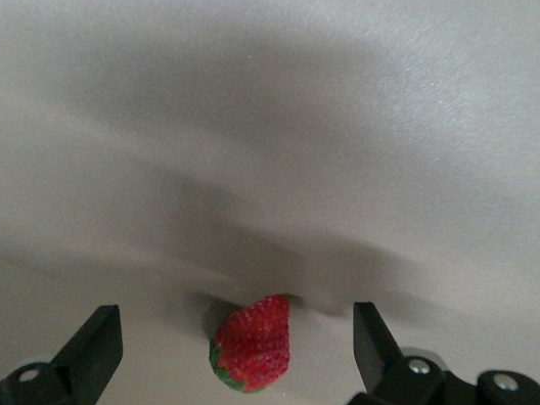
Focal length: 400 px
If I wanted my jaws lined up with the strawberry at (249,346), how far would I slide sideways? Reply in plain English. Best guess: 0.5 cm to the right.
